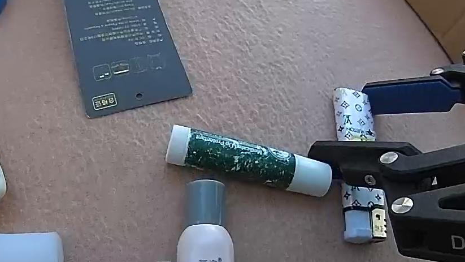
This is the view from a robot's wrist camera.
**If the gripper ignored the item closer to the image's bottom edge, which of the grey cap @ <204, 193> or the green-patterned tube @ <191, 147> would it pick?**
The green-patterned tube

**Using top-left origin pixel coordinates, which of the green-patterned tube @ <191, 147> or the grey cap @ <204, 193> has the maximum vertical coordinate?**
The grey cap

